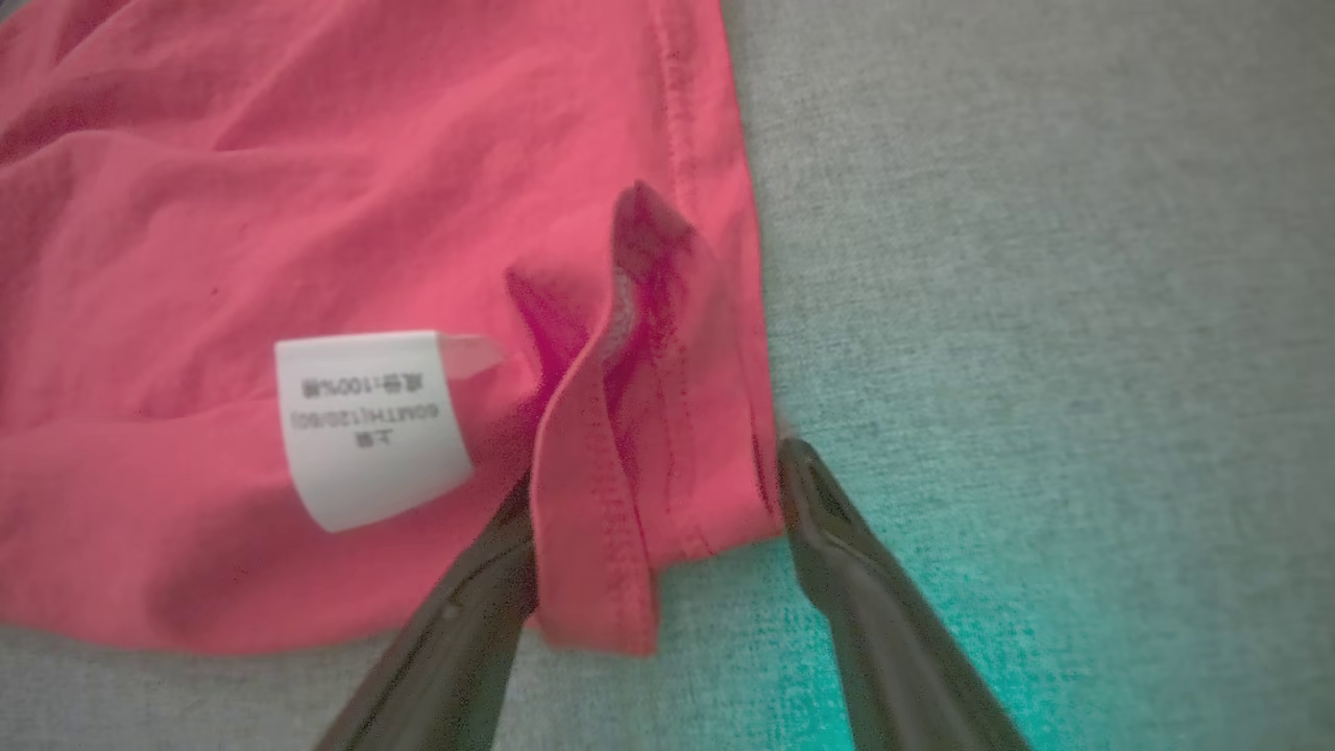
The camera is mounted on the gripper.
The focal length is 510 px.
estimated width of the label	2.5 cm
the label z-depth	7.8 cm
